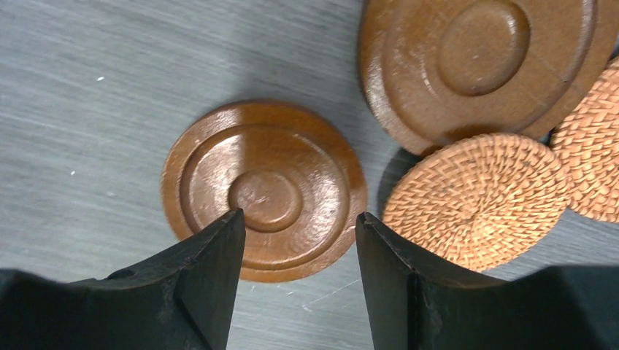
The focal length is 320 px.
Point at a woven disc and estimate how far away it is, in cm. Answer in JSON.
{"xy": [478, 200], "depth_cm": 16.5}
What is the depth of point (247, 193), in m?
0.171
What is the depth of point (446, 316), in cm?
5.6
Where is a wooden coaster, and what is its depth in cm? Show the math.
Position in the image: (484, 65)
Edge pixels: (360, 77), (596, 77)
Apparent size = 596 - 360 = 236 px
True size: about 10.8 cm
Depth = focal length * true size / apparent size = 320 * 10.8 / 236 = 14.6 cm
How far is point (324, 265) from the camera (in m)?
0.189
